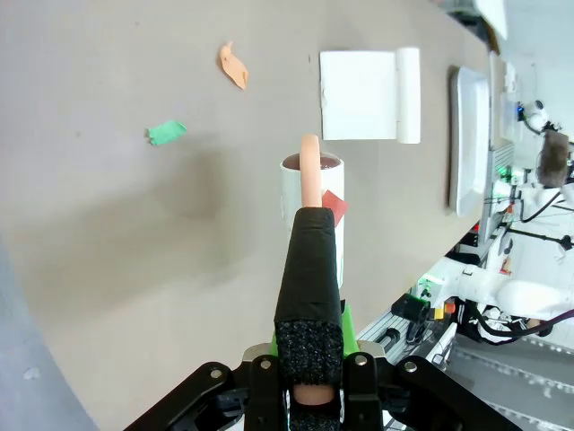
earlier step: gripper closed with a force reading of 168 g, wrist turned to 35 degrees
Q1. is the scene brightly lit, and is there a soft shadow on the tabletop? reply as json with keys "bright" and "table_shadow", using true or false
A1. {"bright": true, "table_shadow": true}

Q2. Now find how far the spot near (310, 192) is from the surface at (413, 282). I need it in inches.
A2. About 22.7 inches.

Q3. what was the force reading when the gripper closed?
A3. 168 g

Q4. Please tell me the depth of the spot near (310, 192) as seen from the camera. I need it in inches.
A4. About 6.6 inches.

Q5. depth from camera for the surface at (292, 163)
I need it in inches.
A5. About 8.1 inches.

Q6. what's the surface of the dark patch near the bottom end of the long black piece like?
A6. it looks rough and speckled, with a fuzzy black and grey texture.

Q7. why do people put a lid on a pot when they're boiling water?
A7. the lid traps heat and steam, so the water boils faster and uses less energy.

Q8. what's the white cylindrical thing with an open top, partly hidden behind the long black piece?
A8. a white cup or mug

